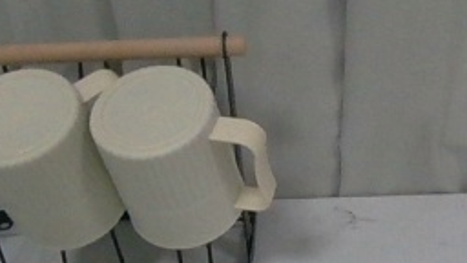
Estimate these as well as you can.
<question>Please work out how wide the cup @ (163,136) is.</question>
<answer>8.8 centimetres or so.</answer>
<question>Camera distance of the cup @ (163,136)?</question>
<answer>Maybe 41.4 centimetres.</answer>
